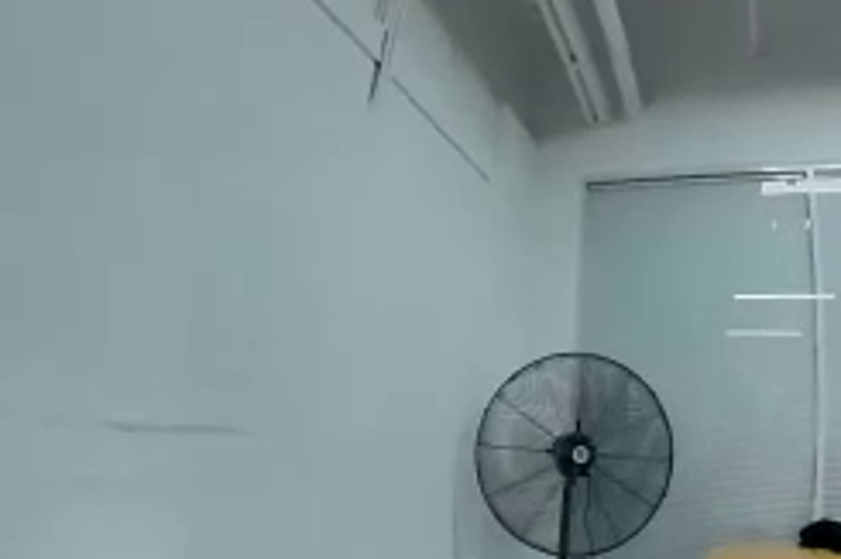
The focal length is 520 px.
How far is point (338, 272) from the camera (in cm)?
135.0
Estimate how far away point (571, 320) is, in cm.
247.9
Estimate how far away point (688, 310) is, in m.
2.322
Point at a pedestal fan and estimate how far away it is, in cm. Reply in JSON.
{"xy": [571, 440], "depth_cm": 198.7}
